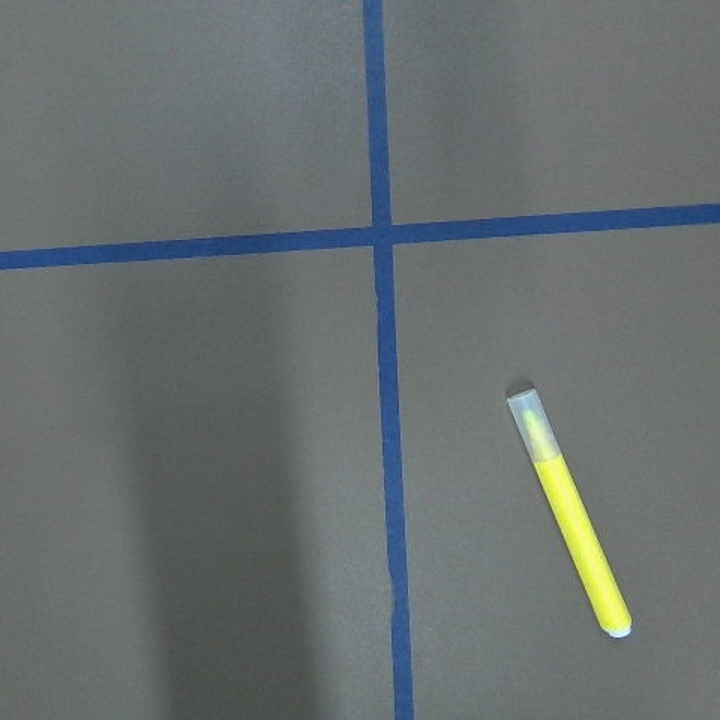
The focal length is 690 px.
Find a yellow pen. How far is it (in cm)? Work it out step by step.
Position in the image: (527, 411)
Endpoints: (520, 393), (621, 636)
Size in pixels = √((621 − 520)² + (636 − 393)²) = 263 px
Physical size ≈ 13.5 cm
Distance = focal length × physical size / size in pixels = 690 × 13.5 / 263 = 35.4 cm
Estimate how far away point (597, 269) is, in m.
0.36
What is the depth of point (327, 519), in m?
0.38
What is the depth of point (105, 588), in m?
0.39
